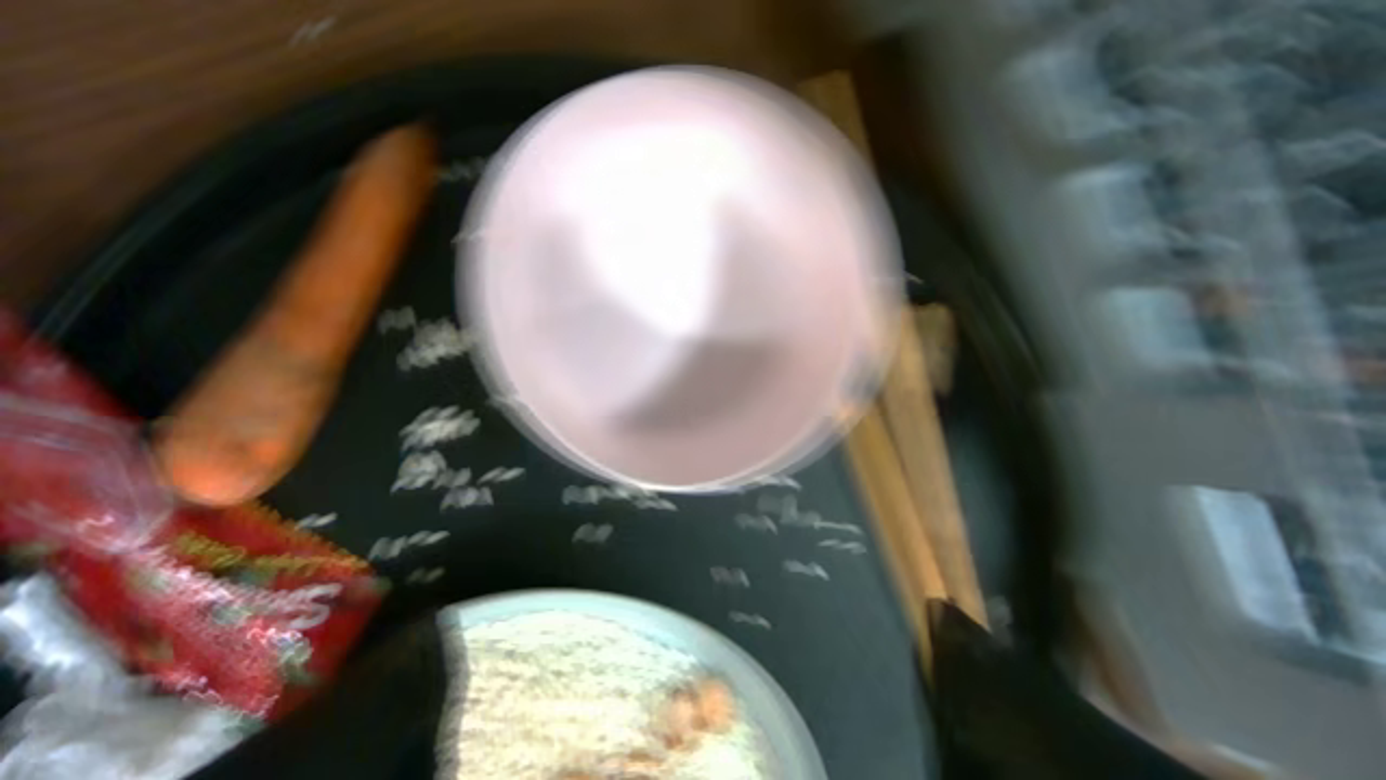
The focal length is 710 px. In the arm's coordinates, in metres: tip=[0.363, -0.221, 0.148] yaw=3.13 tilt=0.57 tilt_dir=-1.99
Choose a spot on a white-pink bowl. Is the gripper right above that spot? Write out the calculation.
White-pink bowl: at (681, 252)
Going straight down, the gripper lands at: (584, 516)
Error right in the image ≈ 0.032 m
Error up in the image ≈ 0.092 m
Image right, in the arm's axes = (cos(yaw), sin(yaw)) = (cos(3.13), sin(3.13)) = (-1.000, 0.012)
Image up, in the arm's axes = (-sin(yaw), cos(yaw)) = (-0.012, -1.000)
Move = error right × image right + error up × image up = 0.032 × (-1.000, 0.012) + 0.092 × (-0.012, -1.000) = (-0.033, -0.092) m
Goal = tip + move = (0.363, -0.221) + (-0.033, -0.092) = (0.330, -0.313) m
Length of the move = √((-0.033)² + (-0.092)²) = 0.098 m
Lined up (within 0.02 m)? 0.098 ≥ 0.02, so no
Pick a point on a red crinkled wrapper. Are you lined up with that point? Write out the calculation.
Red crinkled wrapper: at (232, 605)
Going straight down, the gripper lands at: (584, 516)
Error right in the image ≈ -0.101 m
Error up in the image ≈ -0.021 m
Image right, in the arm's axes = (cos(yaw), sin(yaw)) = (cos(3.13), sin(3.13)) = (-1.000, 0.012)
Image up, in the arm's axes = (-sin(yaw), cos(yaw)) = (-0.012, -1.000)
Move = error right × image right + error up × image up = -0.101 × (-1.000, 0.012) + (-0.021) × (-0.012, -1.000) = (0.101, 0.020) m
Goal = tip + move = (0.363, -0.221) + (0.101, 0.020) = (0.464, -0.201) m
Length of the move = √(0.101² + 0.020²) = 0.103 m
Lined up (within 0.02 m)? 0.103 ≥ 0.02, so no
